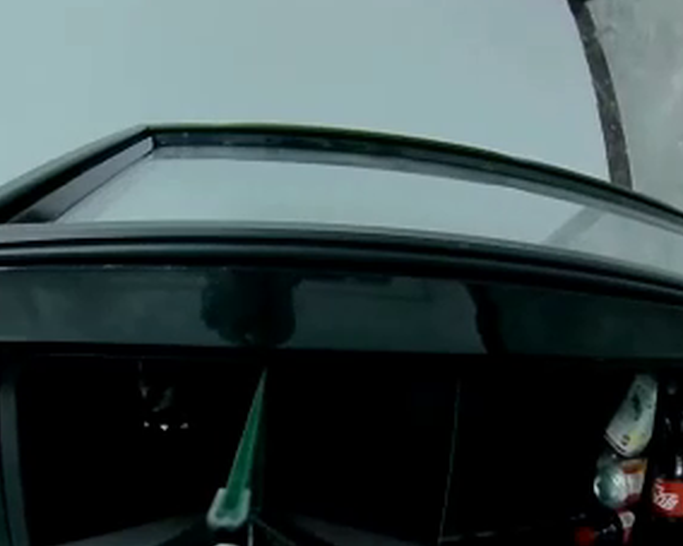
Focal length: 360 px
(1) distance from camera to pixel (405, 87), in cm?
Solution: It's roughly 61.6 centimeters from the lens.
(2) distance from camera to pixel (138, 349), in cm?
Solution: It's roughly 12.4 centimeters from the lens.
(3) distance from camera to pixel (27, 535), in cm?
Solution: It's roughly 12.0 centimeters from the lens.
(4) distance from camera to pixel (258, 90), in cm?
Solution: It's roughly 56.2 centimeters from the lens.
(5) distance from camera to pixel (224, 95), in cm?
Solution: It's roughly 54.9 centimeters from the lens.
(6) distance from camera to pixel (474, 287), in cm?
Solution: It's roughly 13.2 centimeters from the lens.
